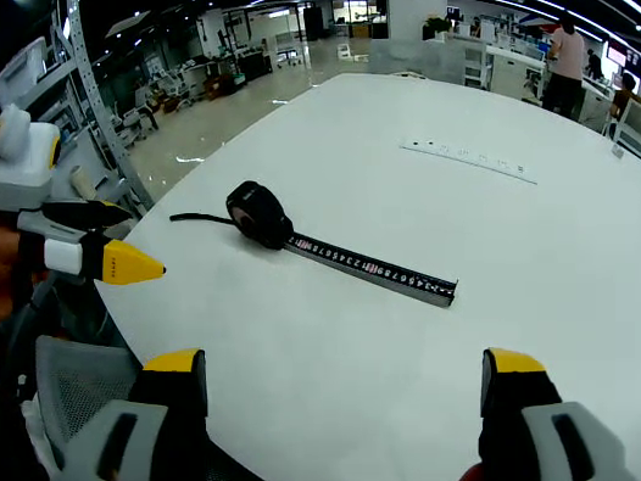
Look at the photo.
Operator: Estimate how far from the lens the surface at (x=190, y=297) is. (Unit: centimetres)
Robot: 33.0 cm
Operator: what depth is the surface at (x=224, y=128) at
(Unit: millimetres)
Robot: 2817 mm
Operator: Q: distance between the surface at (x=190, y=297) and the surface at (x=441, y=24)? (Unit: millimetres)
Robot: 3967 mm
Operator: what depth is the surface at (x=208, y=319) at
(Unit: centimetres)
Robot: 30.3 cm
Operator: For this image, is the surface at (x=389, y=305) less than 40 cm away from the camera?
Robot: yes
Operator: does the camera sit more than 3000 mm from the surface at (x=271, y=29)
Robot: yes
